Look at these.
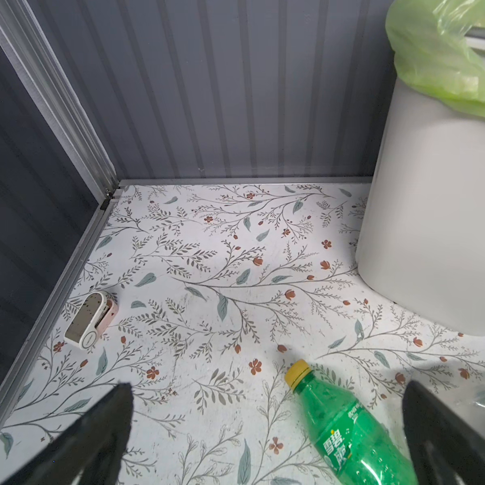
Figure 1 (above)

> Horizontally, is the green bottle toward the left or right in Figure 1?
right
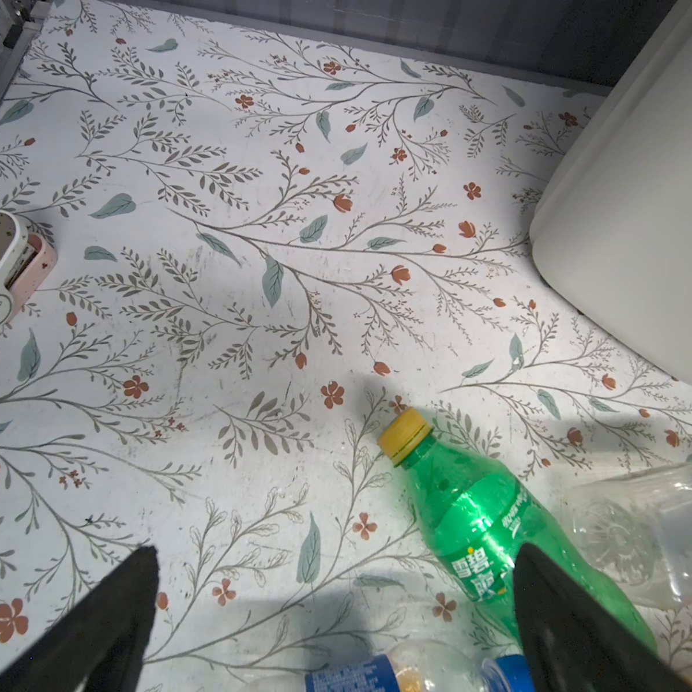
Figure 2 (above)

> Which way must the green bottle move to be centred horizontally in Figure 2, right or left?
left
